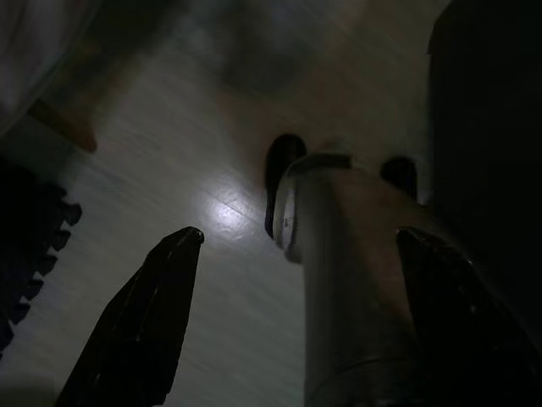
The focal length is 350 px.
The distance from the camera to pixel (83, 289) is 62.0 centimetres.
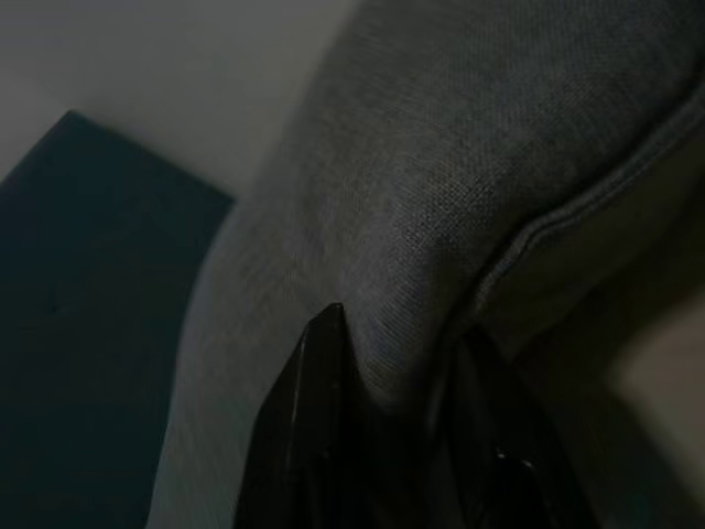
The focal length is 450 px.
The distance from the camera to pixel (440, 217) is 8.1 centimetres.
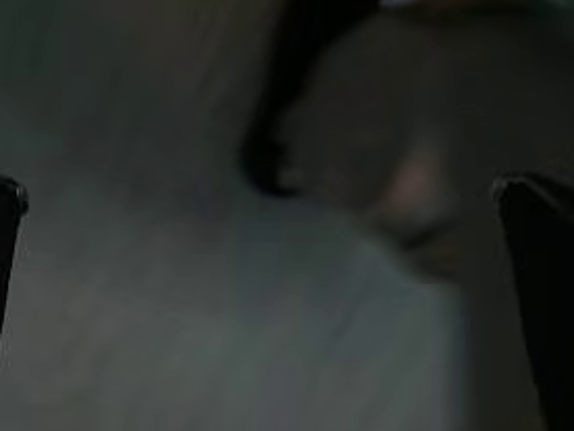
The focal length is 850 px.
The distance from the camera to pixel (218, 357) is 63.7 centimetres.
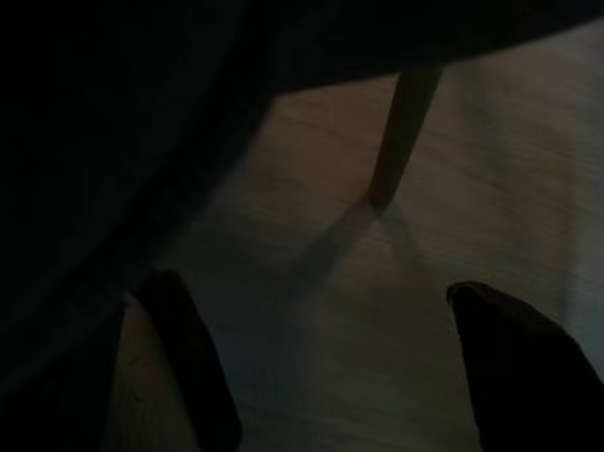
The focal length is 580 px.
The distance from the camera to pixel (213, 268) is 39.4 centimetres.
